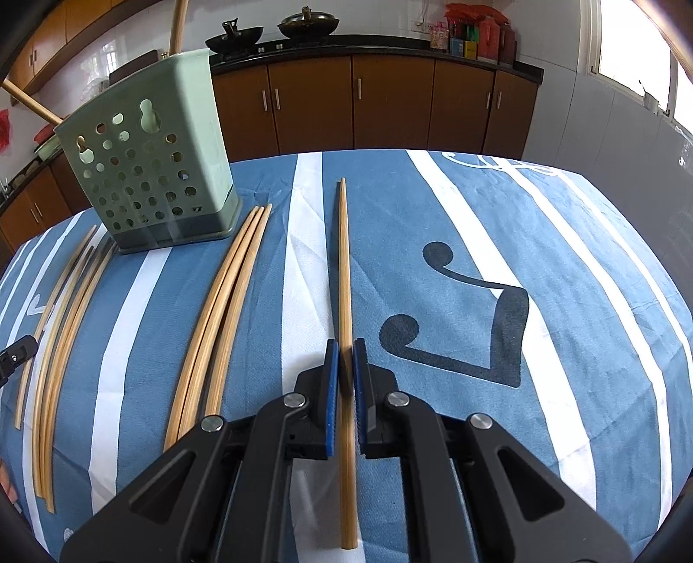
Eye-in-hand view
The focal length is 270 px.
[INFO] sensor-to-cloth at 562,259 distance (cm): 18
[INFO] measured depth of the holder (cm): 15
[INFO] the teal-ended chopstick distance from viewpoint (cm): Teal-ended chopstick not visible
